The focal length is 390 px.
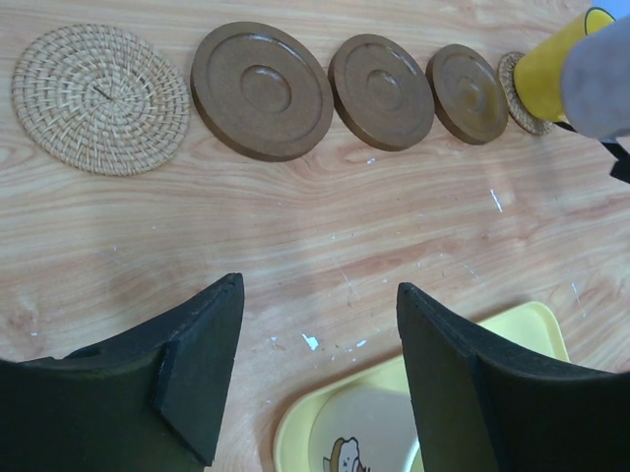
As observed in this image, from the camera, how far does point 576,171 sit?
1.575 ft

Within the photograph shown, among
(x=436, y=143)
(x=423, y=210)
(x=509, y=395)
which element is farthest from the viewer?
(x=436, y=143)

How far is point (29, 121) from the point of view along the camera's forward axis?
216 millimetres

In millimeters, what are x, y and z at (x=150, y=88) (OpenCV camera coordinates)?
(-112, -99, 249)

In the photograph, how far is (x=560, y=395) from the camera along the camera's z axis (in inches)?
1.88

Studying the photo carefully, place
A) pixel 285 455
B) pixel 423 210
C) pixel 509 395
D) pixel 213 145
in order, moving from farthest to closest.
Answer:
pixel 423 210 > pixel 213 145 > pixel 285 455 > pixel 509 395

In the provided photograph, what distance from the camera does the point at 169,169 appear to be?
9.89 inches

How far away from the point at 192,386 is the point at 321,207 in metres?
0.216

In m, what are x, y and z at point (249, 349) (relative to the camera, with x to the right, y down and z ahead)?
(-0.047, 0.072, 0.251)

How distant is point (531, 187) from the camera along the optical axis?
16.89 inches

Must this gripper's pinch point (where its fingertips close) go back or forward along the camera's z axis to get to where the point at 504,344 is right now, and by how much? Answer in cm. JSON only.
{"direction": "back", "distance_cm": 6.3}

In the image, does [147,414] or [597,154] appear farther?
[597,154]

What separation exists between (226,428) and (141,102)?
0.698 feet

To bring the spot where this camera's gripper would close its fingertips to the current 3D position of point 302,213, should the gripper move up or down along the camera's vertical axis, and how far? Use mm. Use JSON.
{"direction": "up", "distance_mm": 38}

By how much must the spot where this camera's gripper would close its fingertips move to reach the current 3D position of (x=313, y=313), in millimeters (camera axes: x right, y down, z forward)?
(-5, 35, 128)

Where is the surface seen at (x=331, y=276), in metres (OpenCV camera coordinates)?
(0.008, 0.028, 0.290)

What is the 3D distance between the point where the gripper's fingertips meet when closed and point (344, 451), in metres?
0.125

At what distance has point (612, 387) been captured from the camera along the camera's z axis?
0.136 feet

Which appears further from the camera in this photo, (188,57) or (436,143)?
(436,143)

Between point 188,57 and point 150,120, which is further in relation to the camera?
point 188,57

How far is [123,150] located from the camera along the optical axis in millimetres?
236

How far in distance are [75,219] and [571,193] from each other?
1.683 feet

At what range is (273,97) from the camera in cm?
28.9

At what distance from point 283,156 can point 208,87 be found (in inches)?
2.74

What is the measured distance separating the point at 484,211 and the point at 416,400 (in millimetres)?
309

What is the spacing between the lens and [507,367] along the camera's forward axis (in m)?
0.068

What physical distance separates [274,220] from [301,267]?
0.040 m
